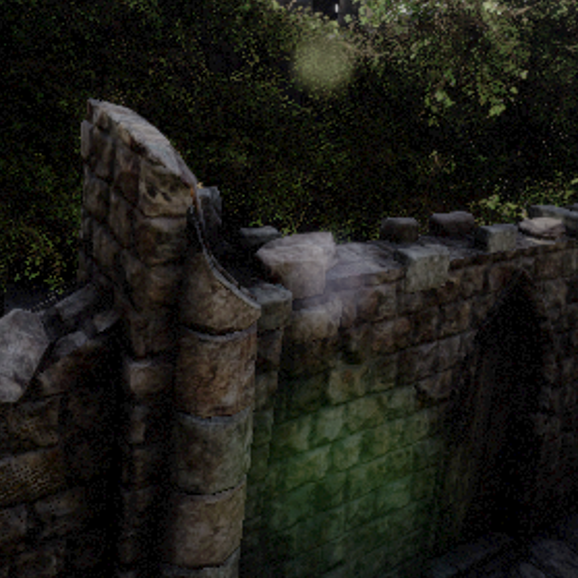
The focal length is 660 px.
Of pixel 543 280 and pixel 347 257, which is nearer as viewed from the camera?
pixel 347 257

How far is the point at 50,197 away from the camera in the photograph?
776 cm

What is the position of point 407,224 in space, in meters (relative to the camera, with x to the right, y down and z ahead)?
(1.34, -0.75, 7.39)

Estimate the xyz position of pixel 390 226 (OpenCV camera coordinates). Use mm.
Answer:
(1149, -724, 7354)

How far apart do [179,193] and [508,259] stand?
15.5ft

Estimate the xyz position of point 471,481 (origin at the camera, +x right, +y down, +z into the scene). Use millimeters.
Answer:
(2496, 2496, 9515)

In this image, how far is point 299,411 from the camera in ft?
21.8

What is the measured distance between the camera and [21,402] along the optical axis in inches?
193

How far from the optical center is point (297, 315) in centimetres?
608

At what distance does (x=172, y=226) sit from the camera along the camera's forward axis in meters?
4.63

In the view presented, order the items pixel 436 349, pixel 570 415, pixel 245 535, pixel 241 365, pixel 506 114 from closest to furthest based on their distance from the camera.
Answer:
pixel 241 365 → pixel 245 535 → pixel 436 349 → pixel 570 415 → pixel 506 114

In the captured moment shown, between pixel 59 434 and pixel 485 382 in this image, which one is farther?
pixel 485 382

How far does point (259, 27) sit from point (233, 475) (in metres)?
7.75

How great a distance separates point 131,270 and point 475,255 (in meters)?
4.14

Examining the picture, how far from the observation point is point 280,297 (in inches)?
217

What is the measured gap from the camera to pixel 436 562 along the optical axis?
9.61 m

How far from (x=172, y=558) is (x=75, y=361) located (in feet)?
5.92

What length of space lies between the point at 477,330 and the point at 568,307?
1.96m

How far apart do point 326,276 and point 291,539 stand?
9.18ft

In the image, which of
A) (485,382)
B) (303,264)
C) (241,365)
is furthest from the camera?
(485,382)

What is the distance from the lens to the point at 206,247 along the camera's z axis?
4872 millimetres

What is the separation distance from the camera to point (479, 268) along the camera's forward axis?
7.55m

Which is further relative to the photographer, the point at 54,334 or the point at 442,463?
the point at 442,463
